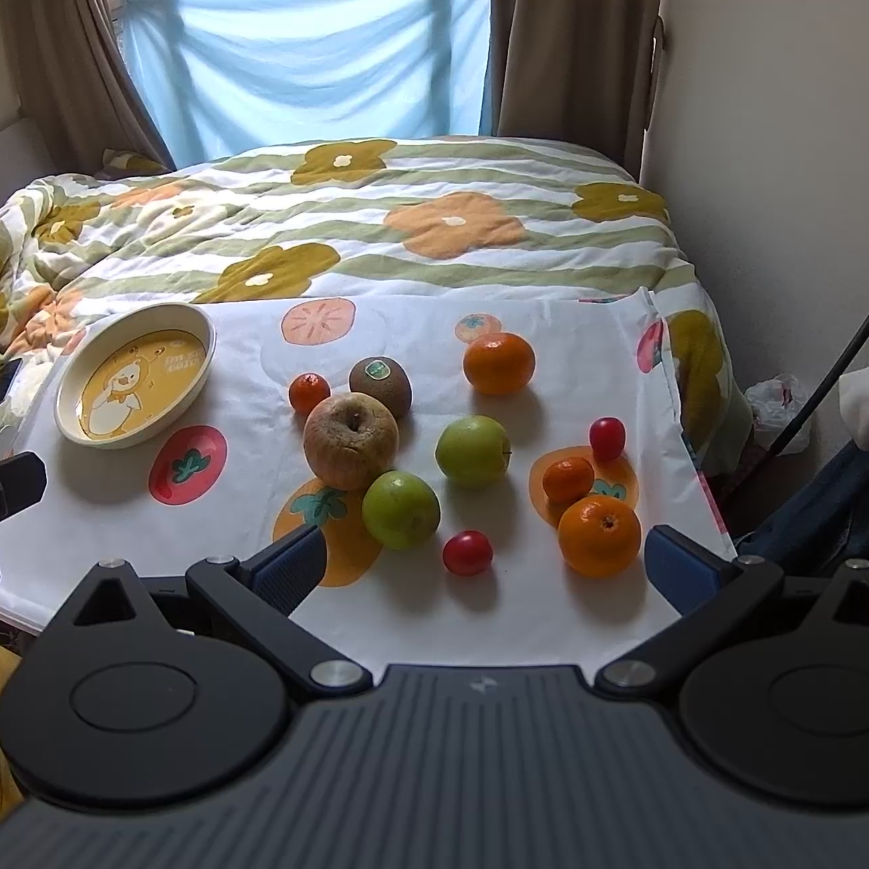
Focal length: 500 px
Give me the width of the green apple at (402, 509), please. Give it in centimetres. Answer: Maybe 5.4cm.
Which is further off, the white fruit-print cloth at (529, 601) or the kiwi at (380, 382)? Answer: It would be the kiwi.
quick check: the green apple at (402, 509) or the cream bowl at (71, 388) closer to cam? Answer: That would be the green apple.
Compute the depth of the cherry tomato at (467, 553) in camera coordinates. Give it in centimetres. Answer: Close to 32.3cm.
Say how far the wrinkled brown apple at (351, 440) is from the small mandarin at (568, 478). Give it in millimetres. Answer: They're about 158mm apart.
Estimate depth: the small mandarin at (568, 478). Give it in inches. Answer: It's 14.1in away.
